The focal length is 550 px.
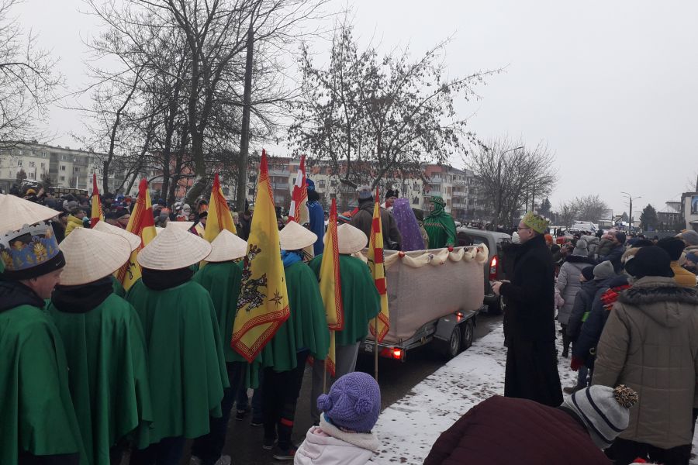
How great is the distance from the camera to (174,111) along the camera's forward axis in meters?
15.4

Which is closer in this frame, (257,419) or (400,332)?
(257,419)

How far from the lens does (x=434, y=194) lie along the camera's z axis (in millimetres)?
10352

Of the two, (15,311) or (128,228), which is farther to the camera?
(128,228)

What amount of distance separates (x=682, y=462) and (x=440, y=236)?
5961 mm

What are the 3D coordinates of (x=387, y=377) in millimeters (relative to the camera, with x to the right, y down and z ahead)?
(521, 1974, 7445)

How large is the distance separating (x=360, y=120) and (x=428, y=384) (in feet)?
34.2

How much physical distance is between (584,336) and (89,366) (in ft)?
13.1

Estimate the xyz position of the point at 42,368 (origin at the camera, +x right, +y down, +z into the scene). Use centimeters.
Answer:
(-138, 61, 246)

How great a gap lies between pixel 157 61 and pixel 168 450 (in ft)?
45.8

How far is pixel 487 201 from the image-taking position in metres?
40.9

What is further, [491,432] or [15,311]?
[15,311]

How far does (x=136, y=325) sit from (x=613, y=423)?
8.24 feet

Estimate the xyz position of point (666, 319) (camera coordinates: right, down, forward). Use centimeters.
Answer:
(213, 58, 367)

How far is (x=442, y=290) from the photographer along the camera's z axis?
7.58 meters

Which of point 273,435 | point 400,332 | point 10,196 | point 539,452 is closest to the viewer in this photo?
point 539,452

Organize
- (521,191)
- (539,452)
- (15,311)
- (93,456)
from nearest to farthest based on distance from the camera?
(539,452), (15,311), (93,456), (521,191)

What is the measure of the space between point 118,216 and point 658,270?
6.90 metres

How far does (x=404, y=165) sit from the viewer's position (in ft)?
54.9

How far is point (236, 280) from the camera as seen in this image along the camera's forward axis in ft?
15.6

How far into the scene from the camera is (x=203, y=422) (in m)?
3.57

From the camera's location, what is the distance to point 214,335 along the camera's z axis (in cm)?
378

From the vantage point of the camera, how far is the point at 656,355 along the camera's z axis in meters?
3.73
